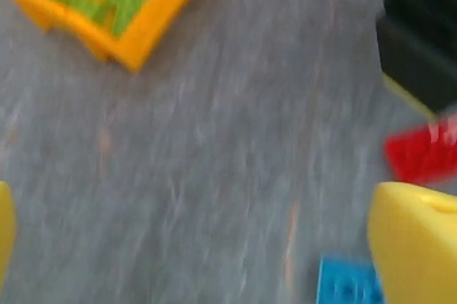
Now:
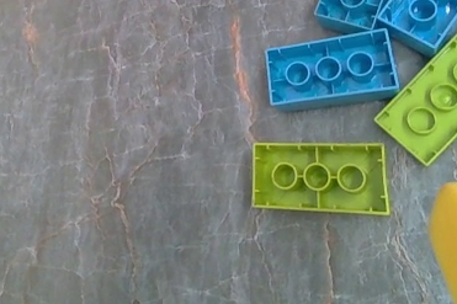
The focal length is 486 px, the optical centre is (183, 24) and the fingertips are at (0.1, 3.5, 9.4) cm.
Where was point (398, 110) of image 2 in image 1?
out of view
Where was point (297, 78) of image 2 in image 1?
[343, 289]
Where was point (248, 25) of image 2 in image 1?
[306, 215]
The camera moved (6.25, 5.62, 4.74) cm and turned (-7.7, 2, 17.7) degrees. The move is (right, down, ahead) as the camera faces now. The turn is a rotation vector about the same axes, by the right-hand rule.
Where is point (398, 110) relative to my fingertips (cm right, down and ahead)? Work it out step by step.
Match in image 1: out of view, so can't triangulate
Depth by eye ≈ 24.1 cm
Right of the camera = (x - centre x) × depth / focal length = (398 - 183) × 24.1 / 486 = 10.7 cm
Down from the camera = (y - centre y) × depth / focal length = (110 - 24) × 24.1 / 486 = 4.3 cm
From the fingertips = (right, down, depth) - fingertips = (10.7, 4.3, 24.1) - (0.1, 3.5, 9.4) = (10.6, 0.8, 14.7) cm
Between the fingers? no
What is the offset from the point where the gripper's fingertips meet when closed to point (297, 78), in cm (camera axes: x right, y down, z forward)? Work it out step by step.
Match in image 1: (343, 289)
Lens distortion: small
Without the rotation = (343, 289) rotated by (7.7, -2, -17.7) degrees = (375, 155)
Parallax in x = 375 - 297 = 78 px
Pixels from centre = 375 - 183 = 192 px
Depth = (focal length × move right - pixels from centre × move ahead) / parallax = (486 × 6.25 - 192 × 4.74) / 78 = (3037.5 - 910.08) / 78 = 2127.42 / 78 = 27.3 cm
Right of the camera = (x - centre x) × depth / focal length = (297 - 183) × 27.3 / 486 = 6.4 cm
Down from the camera = (y - centre y) × depth / focal length = (78 - 24) × 27.3 / 486 = 3.0 cm
From the fingertips = (right, down, depth) - fingertips = (6.4, 3.0, 27.3) - (0.1, 3.5, 9.4) = (6.3, -0.5, 17.9) cm
Between the fingers? no
